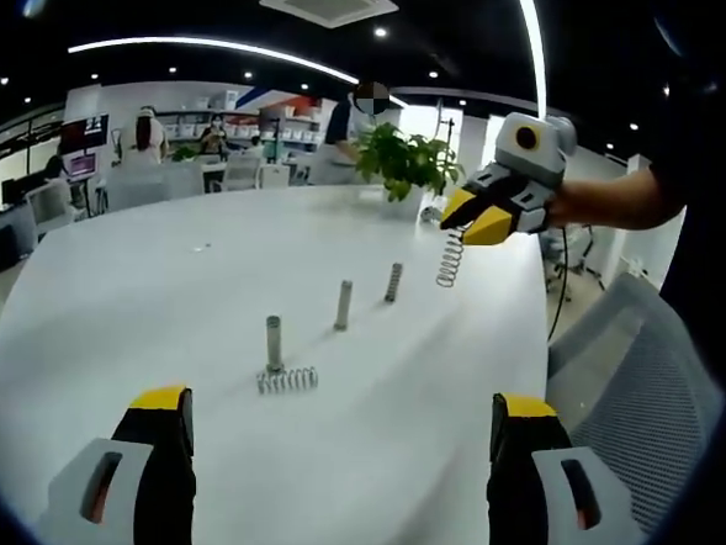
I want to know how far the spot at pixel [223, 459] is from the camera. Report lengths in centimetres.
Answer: 12.7cm.
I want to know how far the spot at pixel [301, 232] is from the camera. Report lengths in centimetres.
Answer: 59.7cm.
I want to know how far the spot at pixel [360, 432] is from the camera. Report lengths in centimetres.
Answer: 17.5cm.
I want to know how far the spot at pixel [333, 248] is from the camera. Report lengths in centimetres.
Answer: 52.3cm.
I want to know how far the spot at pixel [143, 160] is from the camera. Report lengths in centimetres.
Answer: 141.0cm.
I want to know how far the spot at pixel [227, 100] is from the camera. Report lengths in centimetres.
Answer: 370.9cm.
